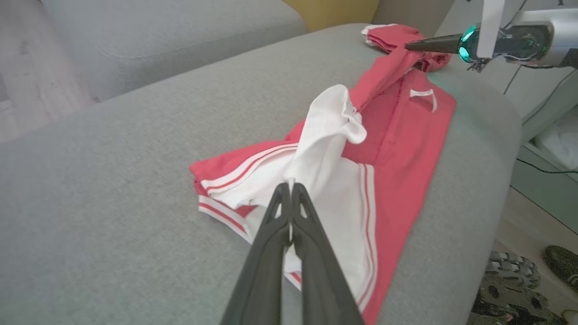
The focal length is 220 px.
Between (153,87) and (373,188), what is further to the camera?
(153,87)

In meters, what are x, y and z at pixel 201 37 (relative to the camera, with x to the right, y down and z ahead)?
(-0.191, -0.295, 0.475)

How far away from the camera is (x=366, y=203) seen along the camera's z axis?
227mm

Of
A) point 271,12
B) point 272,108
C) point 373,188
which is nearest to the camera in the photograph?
point 373,188

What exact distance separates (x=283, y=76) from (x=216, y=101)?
4.66 inches

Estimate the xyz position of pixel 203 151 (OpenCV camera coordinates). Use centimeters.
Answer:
(-9.3, -2.2, 23.8)

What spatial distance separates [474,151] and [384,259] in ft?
0.90

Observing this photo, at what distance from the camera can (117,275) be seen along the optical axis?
0.538 feet

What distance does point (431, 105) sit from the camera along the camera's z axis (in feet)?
1.18

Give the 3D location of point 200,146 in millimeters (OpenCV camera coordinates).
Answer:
(-98, -28, 242)

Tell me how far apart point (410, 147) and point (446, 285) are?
0.17 m

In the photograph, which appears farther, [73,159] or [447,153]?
[447,153]

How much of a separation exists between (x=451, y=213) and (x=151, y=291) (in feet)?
1.07

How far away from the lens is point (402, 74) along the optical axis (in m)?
0.37

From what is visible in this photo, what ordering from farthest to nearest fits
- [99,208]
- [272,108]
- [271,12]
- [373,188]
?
[271,12] → [272,108] → [373,188] → [99,208]

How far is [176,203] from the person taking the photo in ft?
0.66

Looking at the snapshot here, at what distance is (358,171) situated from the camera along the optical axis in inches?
9.63

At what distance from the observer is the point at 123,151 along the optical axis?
226mm

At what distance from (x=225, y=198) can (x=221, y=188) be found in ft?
0.04

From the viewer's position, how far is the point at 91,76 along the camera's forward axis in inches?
16.43

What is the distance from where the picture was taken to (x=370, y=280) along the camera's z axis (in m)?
0.19

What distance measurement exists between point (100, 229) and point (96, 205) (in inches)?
0.96
